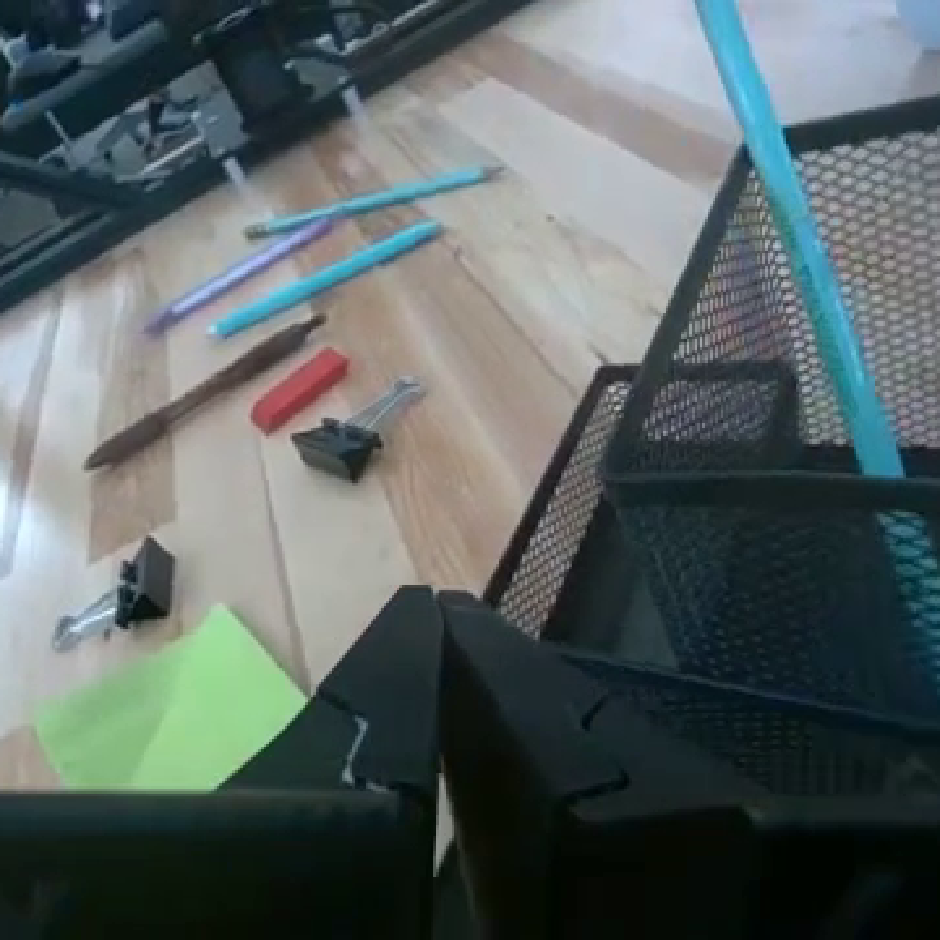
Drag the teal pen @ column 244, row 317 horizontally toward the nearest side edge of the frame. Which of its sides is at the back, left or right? right
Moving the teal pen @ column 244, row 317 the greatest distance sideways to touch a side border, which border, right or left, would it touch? right
